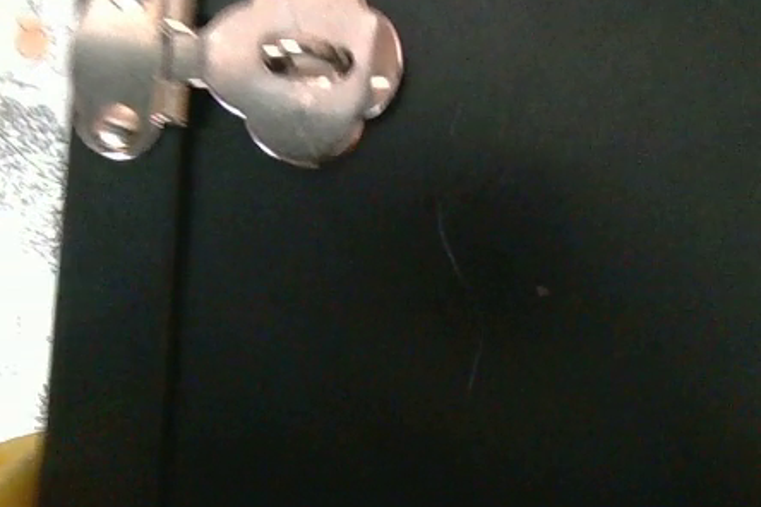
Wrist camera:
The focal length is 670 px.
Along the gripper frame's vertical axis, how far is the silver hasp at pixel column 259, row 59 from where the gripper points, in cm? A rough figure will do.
It's 5cm up in the gripper's frame.
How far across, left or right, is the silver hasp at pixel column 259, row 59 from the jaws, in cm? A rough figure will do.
Looks like 2cm to the left.
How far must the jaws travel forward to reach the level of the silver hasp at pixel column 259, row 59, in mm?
About 6mm.
